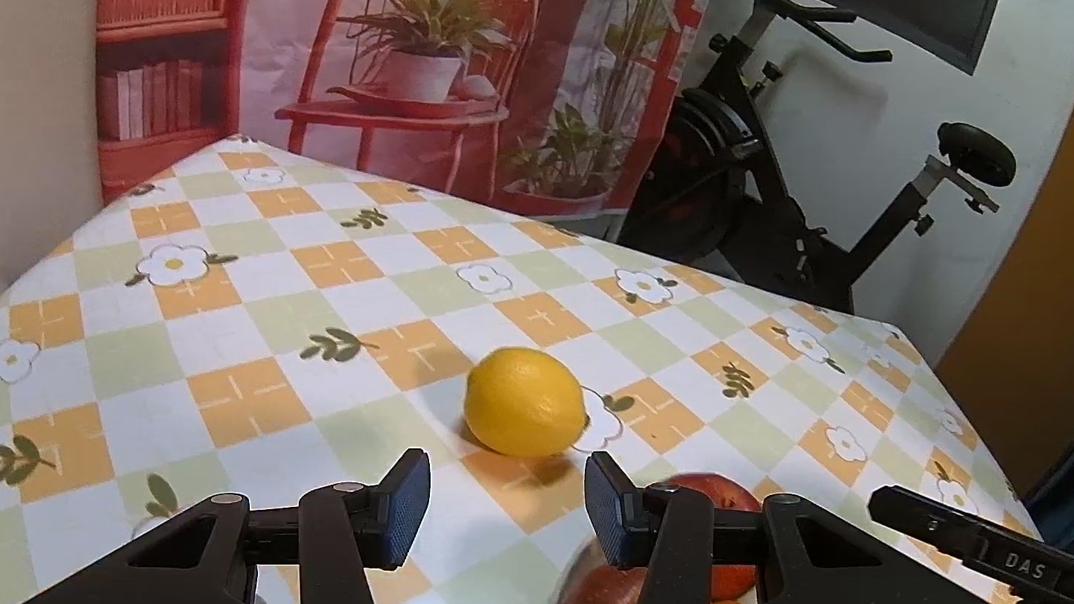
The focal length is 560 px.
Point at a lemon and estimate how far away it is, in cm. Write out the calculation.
Pixel: (525, 407)
Edge pixels: (465, 402), (582, 402)
Apparent span = 582 - 465 = 117 px
Real span ≈ 6.0 cm
Depth = focal length * real span / apparent span = 560 * 6.0 / 117 = 28.7 cm
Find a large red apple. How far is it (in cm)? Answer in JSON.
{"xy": [731, 582], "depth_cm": 20.1}
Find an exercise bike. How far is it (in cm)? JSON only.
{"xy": [694, 210], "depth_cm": 141.8}
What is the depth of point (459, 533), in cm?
25.1
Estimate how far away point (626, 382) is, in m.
0.38
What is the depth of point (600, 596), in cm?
17.7
